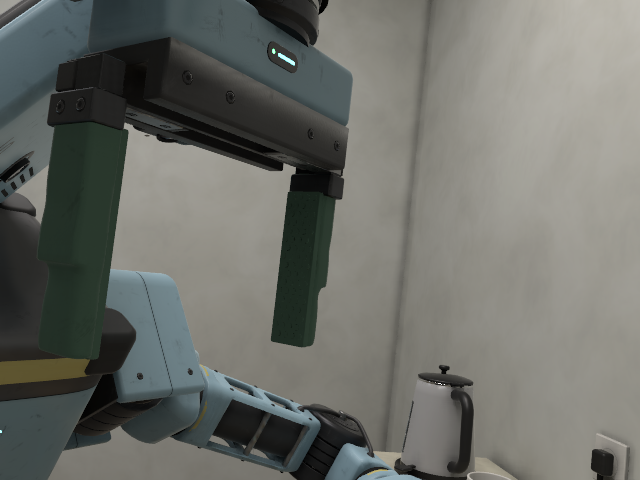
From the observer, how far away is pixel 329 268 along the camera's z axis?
2.283m

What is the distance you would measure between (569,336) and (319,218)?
1107 millimetres

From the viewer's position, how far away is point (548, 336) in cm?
131.5

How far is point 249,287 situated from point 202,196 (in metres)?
0.381

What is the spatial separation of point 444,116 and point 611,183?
1005 millimetres

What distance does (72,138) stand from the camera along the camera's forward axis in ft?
0.614

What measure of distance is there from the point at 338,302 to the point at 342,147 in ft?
6.658

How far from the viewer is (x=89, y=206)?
0.602 ft

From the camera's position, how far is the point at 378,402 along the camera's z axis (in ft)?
7.534

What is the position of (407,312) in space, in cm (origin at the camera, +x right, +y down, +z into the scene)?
(33.0, 27.3, 224.0)

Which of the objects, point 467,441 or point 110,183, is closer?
point 110,183

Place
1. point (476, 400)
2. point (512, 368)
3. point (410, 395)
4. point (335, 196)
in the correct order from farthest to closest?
point (410, 395) → point (476, 400) → point (512, 368) → point (335, 196)

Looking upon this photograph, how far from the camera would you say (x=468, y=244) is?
1782 millimetres

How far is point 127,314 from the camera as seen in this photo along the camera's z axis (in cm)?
57.8

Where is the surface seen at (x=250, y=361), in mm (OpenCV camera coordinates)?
(-259, 453, 2213)

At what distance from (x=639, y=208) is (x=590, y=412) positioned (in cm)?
40.0

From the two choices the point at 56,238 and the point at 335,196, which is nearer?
the point at 56,238

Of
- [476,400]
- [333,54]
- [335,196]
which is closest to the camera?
[335,196]

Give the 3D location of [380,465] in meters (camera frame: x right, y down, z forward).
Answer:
(0.077, 0.286, 0.752)

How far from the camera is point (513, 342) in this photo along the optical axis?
4.784 feet

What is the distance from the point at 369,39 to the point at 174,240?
1094mm

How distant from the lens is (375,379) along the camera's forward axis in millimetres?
2298

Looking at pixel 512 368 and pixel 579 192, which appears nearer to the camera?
pixel 579 192
